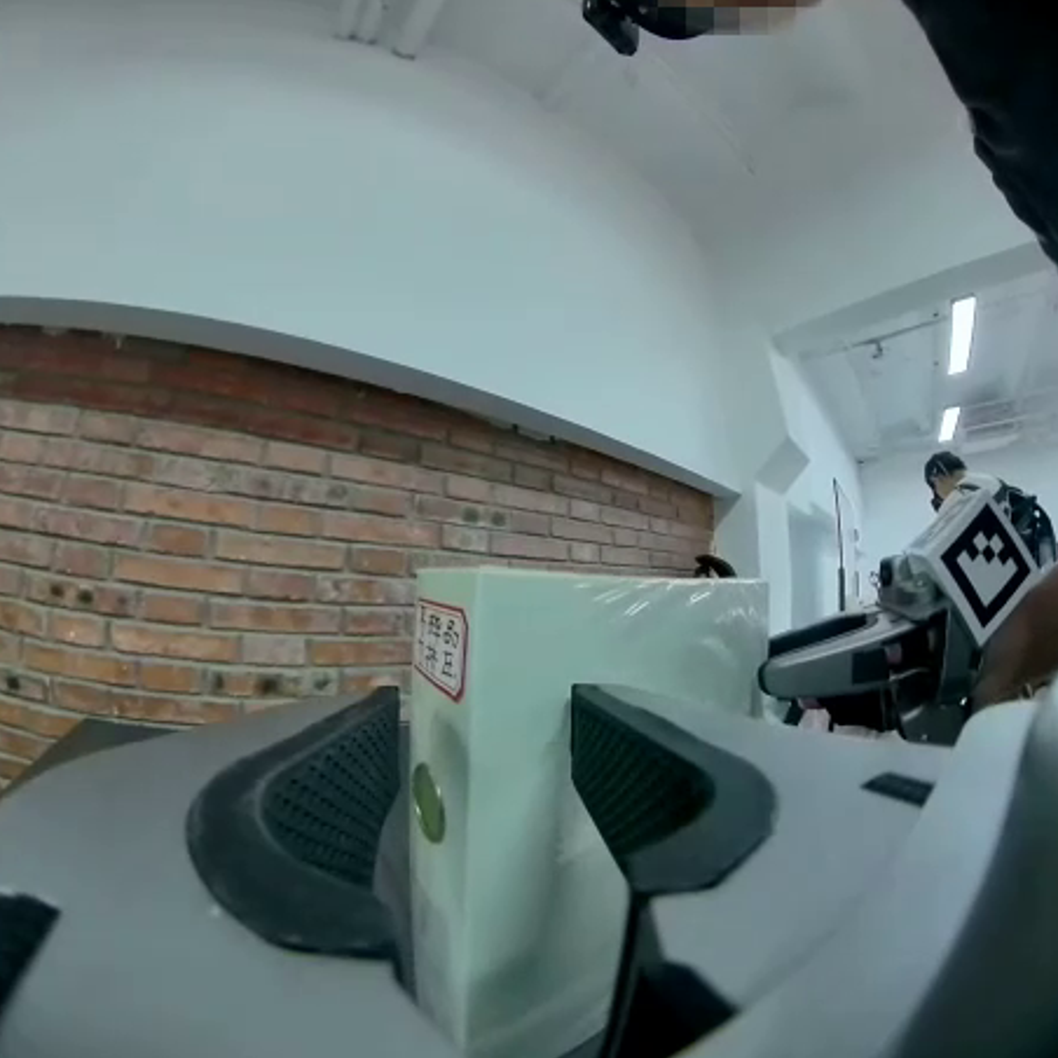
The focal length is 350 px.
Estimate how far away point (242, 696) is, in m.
0.50
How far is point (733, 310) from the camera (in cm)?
140.5
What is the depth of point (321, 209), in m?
0.53
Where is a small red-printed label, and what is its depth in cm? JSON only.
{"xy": [445, 672], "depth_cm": 9.9}
